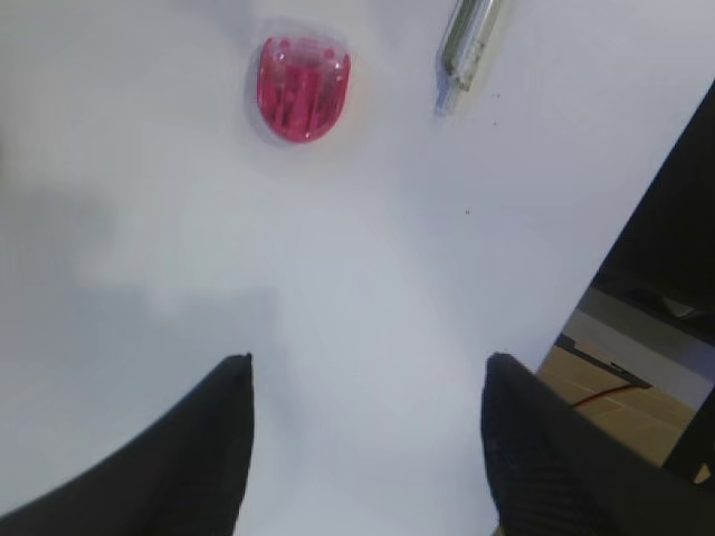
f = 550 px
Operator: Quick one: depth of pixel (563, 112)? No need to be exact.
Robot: Roughly 24 centimeters.
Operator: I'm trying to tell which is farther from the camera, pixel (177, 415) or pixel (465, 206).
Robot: I think pixel (465, 206).
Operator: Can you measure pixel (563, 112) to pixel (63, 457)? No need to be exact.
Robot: Around 29 centimeters, point to point.
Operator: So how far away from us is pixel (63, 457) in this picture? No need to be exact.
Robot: Pixel (63, 457) sits about 28 centimeters away.
